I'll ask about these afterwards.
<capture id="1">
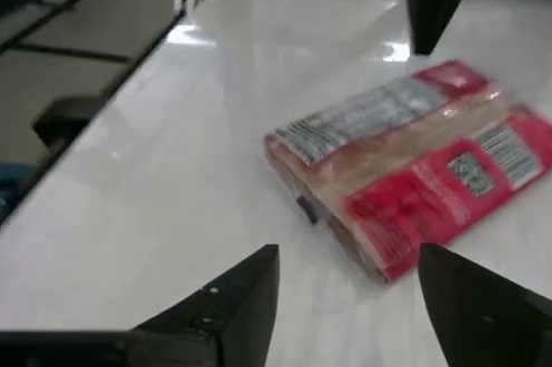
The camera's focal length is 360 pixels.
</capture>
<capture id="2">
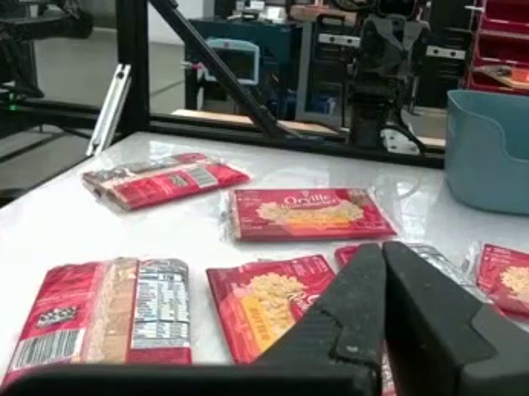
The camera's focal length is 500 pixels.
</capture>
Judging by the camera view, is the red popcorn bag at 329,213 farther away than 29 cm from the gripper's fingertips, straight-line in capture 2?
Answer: Yes
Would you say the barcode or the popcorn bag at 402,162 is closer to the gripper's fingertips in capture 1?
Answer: The popcorn bag
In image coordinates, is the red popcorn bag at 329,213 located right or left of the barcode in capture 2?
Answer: Right
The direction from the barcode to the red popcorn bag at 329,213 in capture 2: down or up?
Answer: Up
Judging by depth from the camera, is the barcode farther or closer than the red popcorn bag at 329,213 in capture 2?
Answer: Closer
